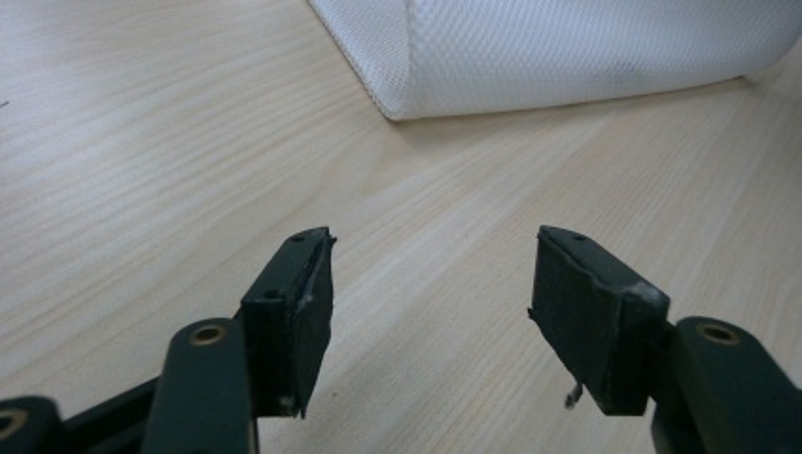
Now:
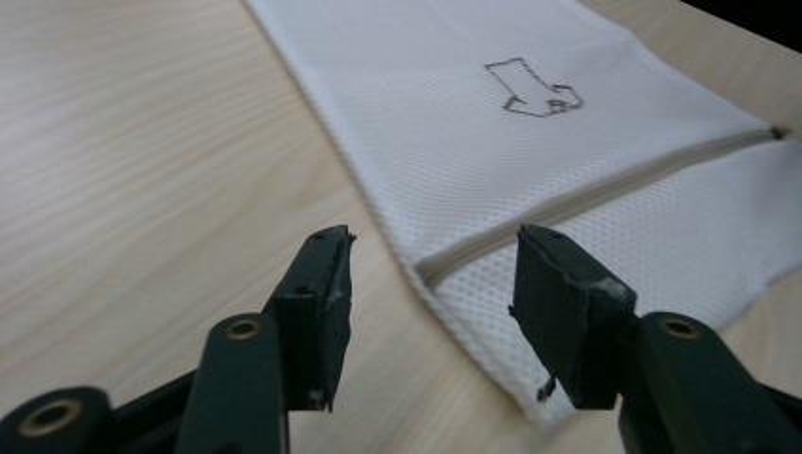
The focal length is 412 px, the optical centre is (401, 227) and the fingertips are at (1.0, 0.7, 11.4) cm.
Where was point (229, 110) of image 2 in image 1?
[297, 101]
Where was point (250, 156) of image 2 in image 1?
[318, 144]
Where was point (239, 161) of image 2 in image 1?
[308, 150]
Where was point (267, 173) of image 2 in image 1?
[335, 161]
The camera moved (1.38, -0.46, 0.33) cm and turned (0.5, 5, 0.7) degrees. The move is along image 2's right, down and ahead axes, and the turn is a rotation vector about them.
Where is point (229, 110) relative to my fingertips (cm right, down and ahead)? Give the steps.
Same point in image 1: (297, 101)
Lens distortion: small
Without the rotation = (297, 101) rotated by (-0.5, -5, -0.7) degrees = (257, 103)
Shift in x = 257 - 229 = 28 px
Pixels from centre = 257 - 401 = -144 px
Depth = (focal length · move right - pixels from centre · move ahead) / shift = (412 · 1.38 - (-144) · 0.33) / 28 = (568.56 - (-47.52)) / 28 = 616.08 / 28 = 22.0 cm
Right of the camera = (x - centre x) · depth / focal length = (229 - 401) · 22.0 / 412 = -9.2 cm
Down from the camera = (y - centre y) · depth / focal length = (110 - 227) · 22.0 / 412 = -6.2 cm
From the fingertips = (right, down, depth) - fingertips = (-9.2, -6.2, 22.0) - (1.0, 0.7, 11.4) = (-10.2, -6.9, 10.6) cm
If I closed now, would that point be between the fingertips? no
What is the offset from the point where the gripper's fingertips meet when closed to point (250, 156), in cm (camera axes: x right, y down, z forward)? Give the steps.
Same point in image 1: (318, 144)
Lens distortion: small
Without the rotation = (318, 144) rotated by (-0.5, -5, -0.7) degrees = (279, 147)
Shift in x = 279 - 250 = 29 px
Pixels from centre = 279 - 401 = -122 px
Depth = (focal length · move right - pixels from centre · move ahead) / shift = (412 · 1.38 - (-122) · 0.33) / 29 = (568.56 - (-40.26)) / 29 = 608.82 / 29 = 21.0 cm
Right of the camera = (x - centre x) · depth / focal length = (250 - 401) · 21.0 / 412 = -7.7 cm
Down from the camera = (y - centre y) · depth / focal length = (156 - 227) · 21.0 / 412 = -3.6 cm
From the fingertips = (right, down, depth) - fingertips = (-7.7, -3.6, 21.0) - (1.0, 0.7, 11.4) = (-8.7, -4.3, 9.6) cm
If I closed now, would that point be between the fingertips? no
